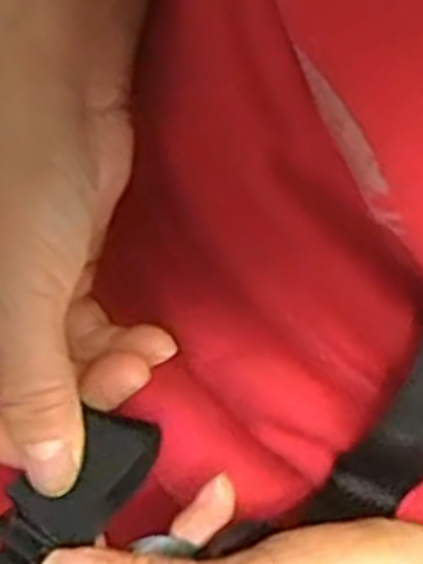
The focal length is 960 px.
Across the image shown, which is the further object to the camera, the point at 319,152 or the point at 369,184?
the point at 319,152

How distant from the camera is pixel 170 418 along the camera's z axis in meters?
0.347

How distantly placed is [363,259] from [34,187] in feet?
0.304

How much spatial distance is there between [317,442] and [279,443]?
15 mm

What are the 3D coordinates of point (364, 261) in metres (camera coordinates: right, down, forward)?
(0.043, -0.006, 0.266)

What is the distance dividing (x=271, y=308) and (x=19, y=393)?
7.9cm

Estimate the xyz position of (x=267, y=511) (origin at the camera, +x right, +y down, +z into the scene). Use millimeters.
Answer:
(20, 82, 344)

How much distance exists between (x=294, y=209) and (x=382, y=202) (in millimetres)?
70

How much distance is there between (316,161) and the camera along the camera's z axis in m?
0.262

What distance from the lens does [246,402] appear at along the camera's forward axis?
0.318m

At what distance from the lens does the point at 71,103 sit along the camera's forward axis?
271 mm

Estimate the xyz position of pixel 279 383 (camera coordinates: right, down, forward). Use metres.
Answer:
(0.022, 0.032, 0.306)

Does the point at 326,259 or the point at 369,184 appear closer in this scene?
the point at 369,184

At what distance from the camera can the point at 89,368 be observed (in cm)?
29.9

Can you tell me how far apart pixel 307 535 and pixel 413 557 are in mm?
29

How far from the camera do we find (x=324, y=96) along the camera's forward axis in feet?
0.674

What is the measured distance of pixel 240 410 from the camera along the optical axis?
1.055 feet

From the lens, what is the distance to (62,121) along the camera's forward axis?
26.8 cm

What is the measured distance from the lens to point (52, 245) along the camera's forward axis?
10.52 inches

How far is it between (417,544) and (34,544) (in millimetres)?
110
